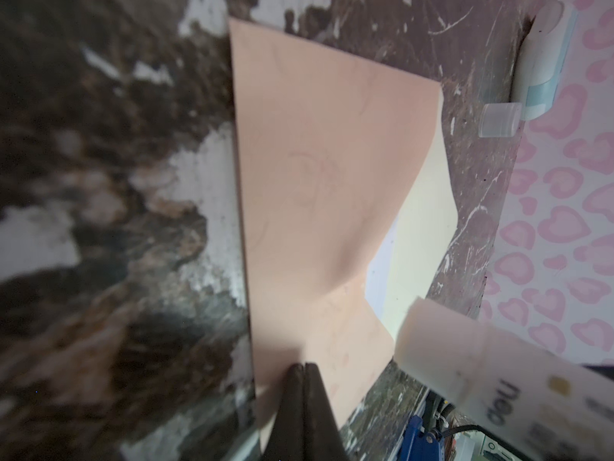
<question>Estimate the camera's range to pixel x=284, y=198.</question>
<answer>roughly 7.1 centimetres</answer>
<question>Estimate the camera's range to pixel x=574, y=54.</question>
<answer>roughly 48.3 centimetres</answer>
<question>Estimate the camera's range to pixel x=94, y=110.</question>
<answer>roughly 3.9 centimetres</answer>
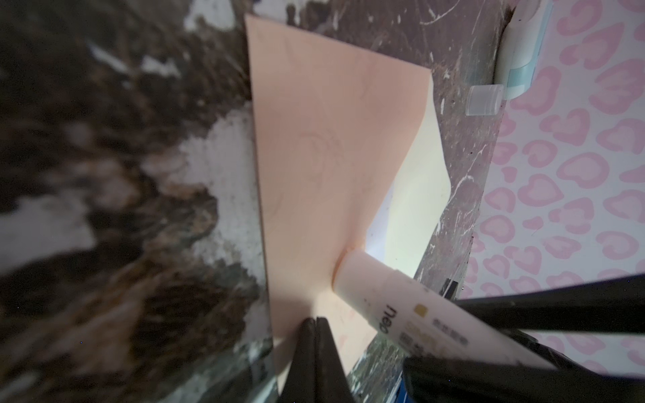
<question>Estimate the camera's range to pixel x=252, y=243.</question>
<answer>roughly 6.5 centimetres</answer>
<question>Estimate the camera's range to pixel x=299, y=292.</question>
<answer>roughly 8.5 centimetres</answer>
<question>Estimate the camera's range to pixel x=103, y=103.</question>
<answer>roughly 3.7 centimetres</answer>
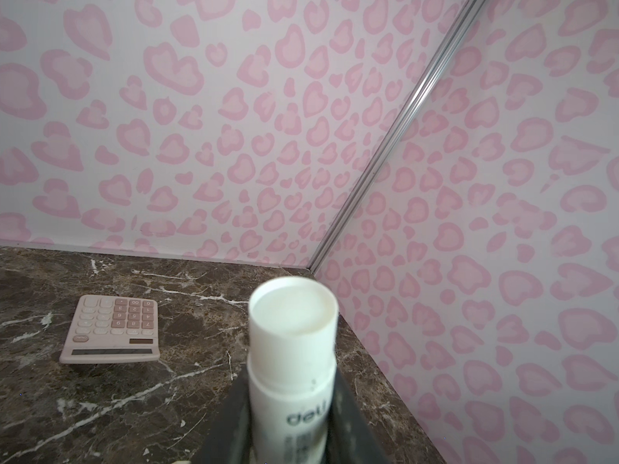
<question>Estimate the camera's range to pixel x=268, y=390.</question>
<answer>roughly 6.5 centimetres</answer>
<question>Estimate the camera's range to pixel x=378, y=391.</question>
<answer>roughly 63.4 centimetres</answer>
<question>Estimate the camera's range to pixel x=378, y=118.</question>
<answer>roughly 77.5 centimetres</answer>
